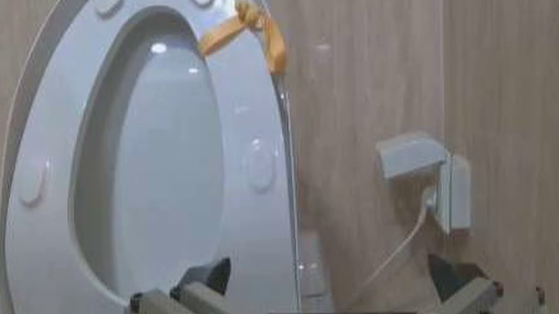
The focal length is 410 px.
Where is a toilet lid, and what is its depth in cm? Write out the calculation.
Position in the image: (148, 167)
Edge pixels: (6, 156), (286, 121)
Size in the image = sqrt((286 - 6)^2 + (156 - 121)^2) = 282 px
Actual size: about 35.2 cm
Distance = focal length * actual size / size in the image = 410 * 35.2 / 282 = 51.2 cm
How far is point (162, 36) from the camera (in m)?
0.558
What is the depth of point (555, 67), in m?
0.424
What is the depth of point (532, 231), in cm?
47.4
